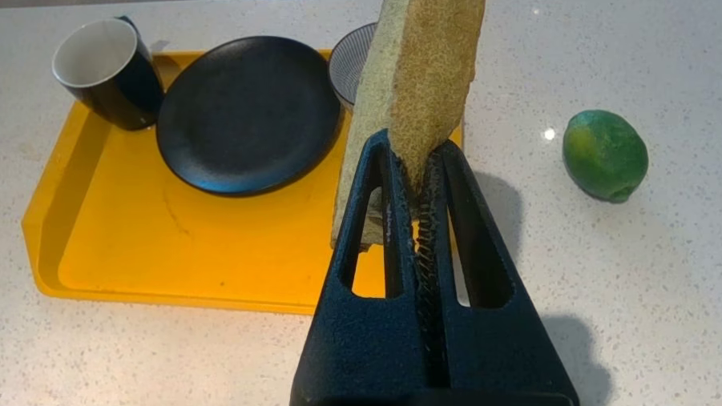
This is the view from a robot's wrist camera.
The spot at (x=237, y=363) lies at roughly 456 mm from the camera.
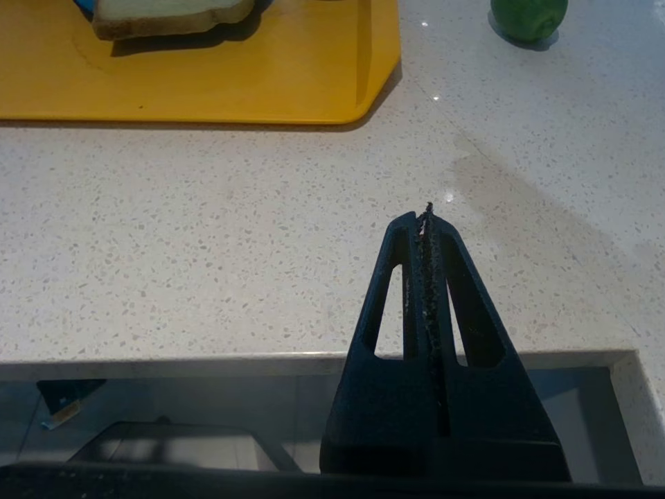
The spot at (x=214, y=211) lies at roughly 330 mm from the camera.
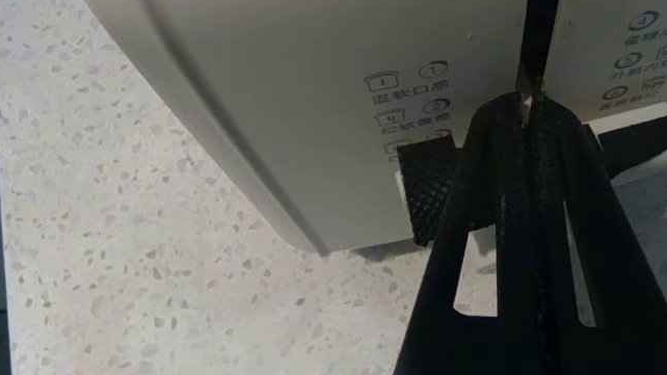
The spot at (x=346, y=330) lies at roughly 227 mm from the camera.
